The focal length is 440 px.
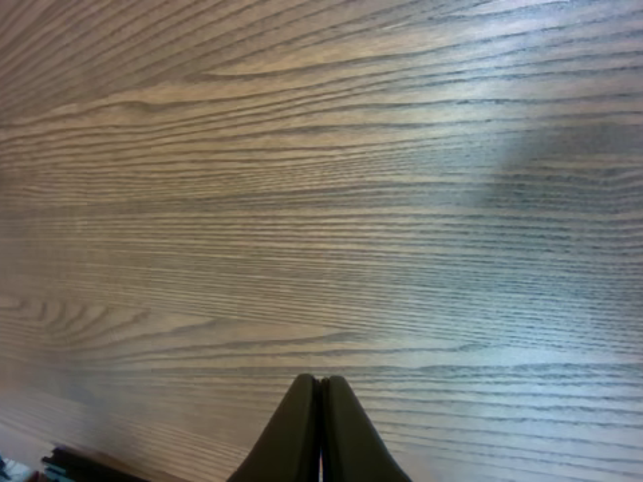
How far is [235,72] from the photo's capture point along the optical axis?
242 millimetres

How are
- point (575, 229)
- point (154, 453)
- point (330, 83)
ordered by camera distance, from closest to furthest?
point (575, 229) → point (330, 83) → point (154, 453)

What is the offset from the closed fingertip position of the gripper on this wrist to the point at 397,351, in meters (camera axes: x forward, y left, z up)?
(0.162, -0.045, -0.031)

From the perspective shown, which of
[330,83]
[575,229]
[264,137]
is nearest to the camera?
[575,229]

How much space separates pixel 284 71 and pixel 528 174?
0.132 meters

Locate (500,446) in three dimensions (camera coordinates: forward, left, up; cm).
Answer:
(24.8, -10.3, -11.8)

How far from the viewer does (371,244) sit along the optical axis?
0.241m

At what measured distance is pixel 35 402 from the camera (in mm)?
503

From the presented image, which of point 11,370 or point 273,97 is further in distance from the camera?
point 11,370

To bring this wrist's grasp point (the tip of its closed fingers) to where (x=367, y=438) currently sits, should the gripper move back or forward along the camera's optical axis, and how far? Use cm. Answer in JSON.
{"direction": "back", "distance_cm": 3.0}

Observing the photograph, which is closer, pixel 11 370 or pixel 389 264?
pixel 389 264

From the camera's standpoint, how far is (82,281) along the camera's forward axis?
14.80 inches

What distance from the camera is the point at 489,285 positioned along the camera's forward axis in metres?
0.220

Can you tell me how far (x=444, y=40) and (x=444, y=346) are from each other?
0.157 m

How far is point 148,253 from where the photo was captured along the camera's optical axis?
0.325m

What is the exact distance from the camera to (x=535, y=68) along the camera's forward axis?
0.180 metres

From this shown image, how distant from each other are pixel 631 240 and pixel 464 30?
4.56 inches

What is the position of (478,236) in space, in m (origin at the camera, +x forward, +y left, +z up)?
(0.214, -0.078, 0.002)

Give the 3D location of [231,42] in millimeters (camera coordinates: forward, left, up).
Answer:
(237, 50, 109)

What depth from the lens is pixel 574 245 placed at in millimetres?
196

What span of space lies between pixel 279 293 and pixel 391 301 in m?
0.076

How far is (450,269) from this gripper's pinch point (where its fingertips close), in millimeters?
149

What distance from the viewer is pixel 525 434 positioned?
0.783 ft

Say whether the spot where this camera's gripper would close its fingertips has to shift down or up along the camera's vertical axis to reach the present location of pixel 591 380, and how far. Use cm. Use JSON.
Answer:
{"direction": "down", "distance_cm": 3.5}

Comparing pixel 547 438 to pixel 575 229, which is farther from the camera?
pixel 547 438

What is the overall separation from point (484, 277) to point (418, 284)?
3.4 centimetres

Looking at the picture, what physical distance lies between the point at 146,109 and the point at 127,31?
4.7cm
